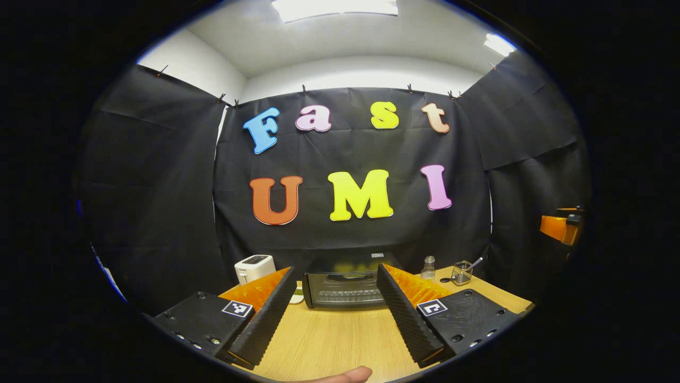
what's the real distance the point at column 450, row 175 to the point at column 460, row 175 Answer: Estimated: 8.2 cm.
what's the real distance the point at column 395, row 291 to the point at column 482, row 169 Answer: Estimated: 109.5 cm.
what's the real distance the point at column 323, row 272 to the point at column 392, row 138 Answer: Estimated: 86.9 cm.
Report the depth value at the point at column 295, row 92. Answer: The camera is 103.1 cm from the point at column 295, row 92.
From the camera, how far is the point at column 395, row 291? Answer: Roughly 9.2 cm.
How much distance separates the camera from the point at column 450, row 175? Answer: Close to 80.2 cm.
